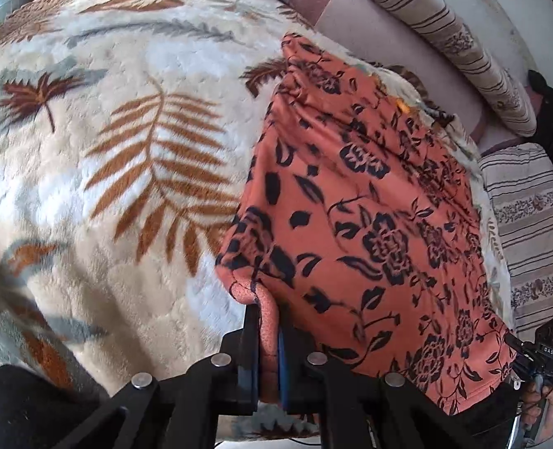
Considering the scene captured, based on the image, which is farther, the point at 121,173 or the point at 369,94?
the point at 369,94

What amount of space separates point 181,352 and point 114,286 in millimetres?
52

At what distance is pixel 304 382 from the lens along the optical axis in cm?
6.8

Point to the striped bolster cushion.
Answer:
(450,44)

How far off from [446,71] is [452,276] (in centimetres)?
64.3

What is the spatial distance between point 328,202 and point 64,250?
0.628 ft

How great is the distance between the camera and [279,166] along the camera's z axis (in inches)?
7.67

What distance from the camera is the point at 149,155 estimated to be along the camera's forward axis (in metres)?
0.15

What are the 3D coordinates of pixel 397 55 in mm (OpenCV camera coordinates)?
(328, -460, 512)

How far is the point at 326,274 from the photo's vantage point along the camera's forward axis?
17.7 centimetres

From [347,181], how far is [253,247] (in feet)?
0.42

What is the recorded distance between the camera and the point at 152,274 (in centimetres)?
12.6

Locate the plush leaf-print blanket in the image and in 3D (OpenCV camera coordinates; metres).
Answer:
(79, 168), at (-0.125, -0.040, 0.124)

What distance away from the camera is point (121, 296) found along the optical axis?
11.2cm

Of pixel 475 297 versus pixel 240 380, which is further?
pixel 475 297

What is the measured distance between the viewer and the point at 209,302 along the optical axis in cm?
13.7

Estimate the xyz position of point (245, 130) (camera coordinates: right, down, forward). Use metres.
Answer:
(-0.027, -0.082, 0.210)

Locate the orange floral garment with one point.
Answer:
(368,209)

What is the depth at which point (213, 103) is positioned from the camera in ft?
0.68
